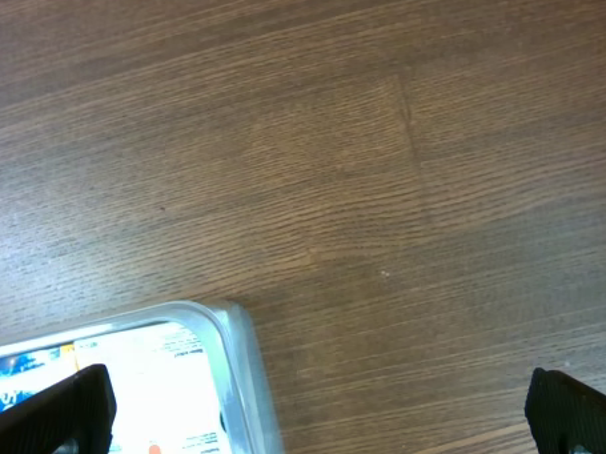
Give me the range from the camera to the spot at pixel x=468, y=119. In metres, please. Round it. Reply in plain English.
From the viewpoint of this photo, the spot at pixel x=468, y=119 is 0.26 metres away.
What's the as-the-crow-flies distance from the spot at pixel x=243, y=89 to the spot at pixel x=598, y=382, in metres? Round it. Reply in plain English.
Measured point to point, the spot at pixel x=243, y=89 and the spot at pixel x=598, y=382 are 0.28 metres apart.
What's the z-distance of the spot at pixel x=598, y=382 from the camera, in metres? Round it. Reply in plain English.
In camera coordinates, the spot at pixel x=598, y=382 has a depth of 0.24 metres.
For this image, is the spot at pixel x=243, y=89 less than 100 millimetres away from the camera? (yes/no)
No
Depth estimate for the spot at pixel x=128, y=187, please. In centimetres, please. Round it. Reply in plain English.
Along the camera's viewing axis, the spot at pixel x=128, y=187 is 27 centimetres out.
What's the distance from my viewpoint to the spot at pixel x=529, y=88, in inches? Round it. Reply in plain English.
Relative to the camera, the spot at pixel x=529, y=88 sits at a depth of 10 inches.
